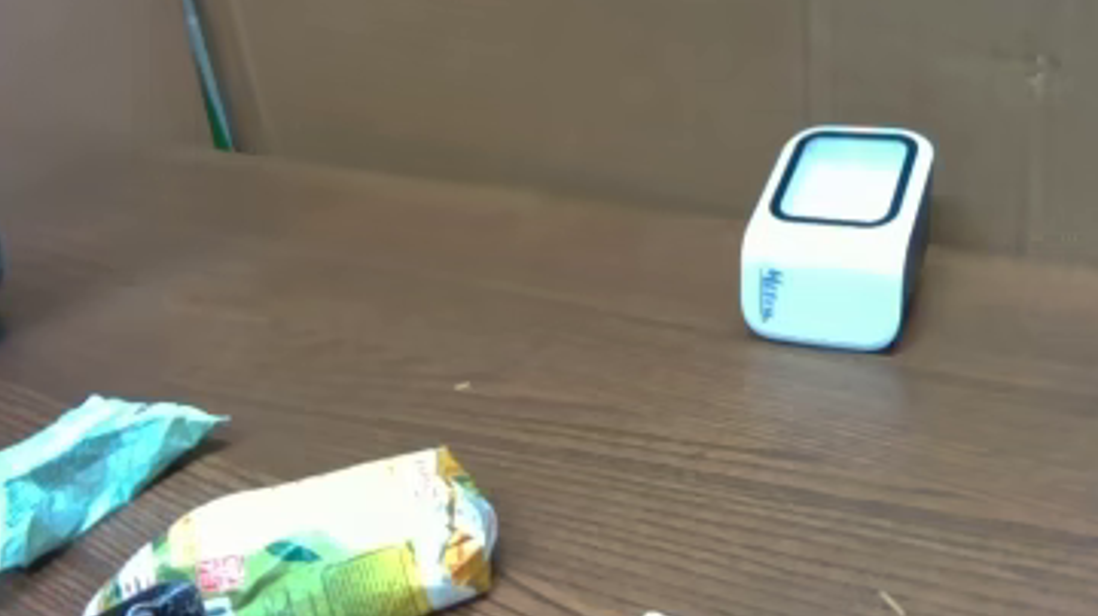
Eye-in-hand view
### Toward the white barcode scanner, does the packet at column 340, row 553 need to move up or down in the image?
up

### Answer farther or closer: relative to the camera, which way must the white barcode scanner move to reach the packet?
closer

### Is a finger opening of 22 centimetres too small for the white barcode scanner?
no

